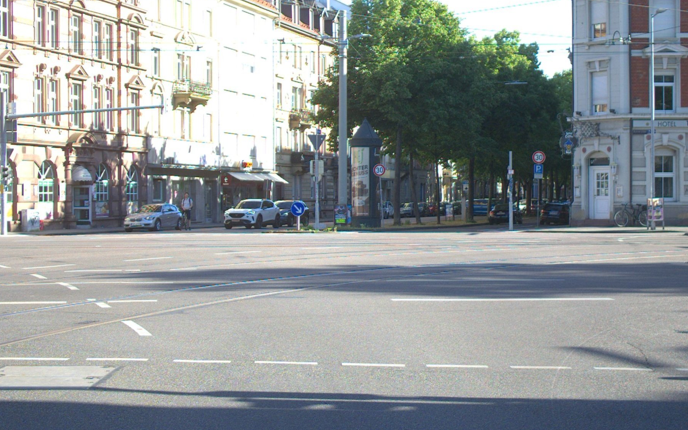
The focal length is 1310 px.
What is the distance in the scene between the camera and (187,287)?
61.1ft

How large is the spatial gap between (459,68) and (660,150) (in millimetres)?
14399

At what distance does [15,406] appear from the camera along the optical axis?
8.56 metres

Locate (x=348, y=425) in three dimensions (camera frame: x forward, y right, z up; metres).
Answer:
(8.27, 0.03, -1.32)

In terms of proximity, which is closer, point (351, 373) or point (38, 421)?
point (38, 421)

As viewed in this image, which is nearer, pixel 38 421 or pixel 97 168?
pixel 38 421

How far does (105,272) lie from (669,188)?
132 feet

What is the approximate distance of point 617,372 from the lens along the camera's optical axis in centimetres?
1080

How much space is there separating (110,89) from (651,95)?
2978 centimetres

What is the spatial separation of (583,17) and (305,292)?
44591 millimetres

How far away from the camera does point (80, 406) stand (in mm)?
8721

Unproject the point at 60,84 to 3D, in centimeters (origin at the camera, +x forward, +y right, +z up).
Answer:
(6585, -1427, 652)

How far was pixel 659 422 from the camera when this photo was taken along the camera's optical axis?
867cm

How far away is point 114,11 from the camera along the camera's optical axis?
71729 mm

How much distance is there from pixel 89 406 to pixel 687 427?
3904 mm

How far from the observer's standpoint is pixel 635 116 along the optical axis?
188 ft

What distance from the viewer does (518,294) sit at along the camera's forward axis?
17.9m

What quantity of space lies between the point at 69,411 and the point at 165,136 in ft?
228

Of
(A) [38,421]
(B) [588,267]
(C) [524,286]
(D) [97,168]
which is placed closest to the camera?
(A) [38,421]

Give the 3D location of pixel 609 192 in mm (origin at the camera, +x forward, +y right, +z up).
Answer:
(59172, 11975, 1018)

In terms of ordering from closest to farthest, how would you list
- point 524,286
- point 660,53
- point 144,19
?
point 524,286, point 660,53, point 144,19

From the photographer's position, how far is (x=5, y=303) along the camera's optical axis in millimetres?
16171
